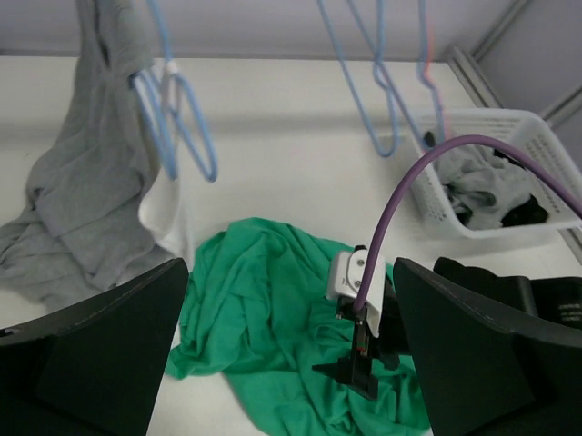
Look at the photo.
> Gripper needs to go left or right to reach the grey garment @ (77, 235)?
left
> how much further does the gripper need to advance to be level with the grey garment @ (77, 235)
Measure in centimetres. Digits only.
17.0
